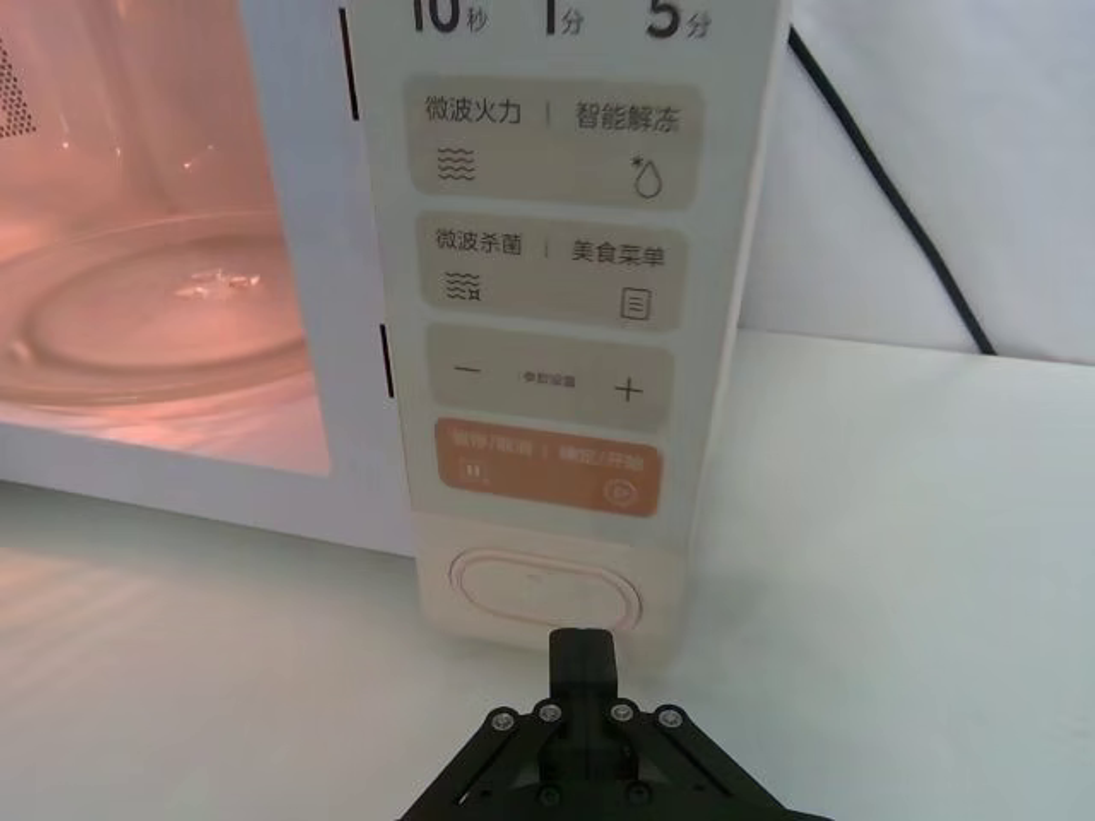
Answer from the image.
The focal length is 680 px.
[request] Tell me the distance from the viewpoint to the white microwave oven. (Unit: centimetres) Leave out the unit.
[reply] 15.1
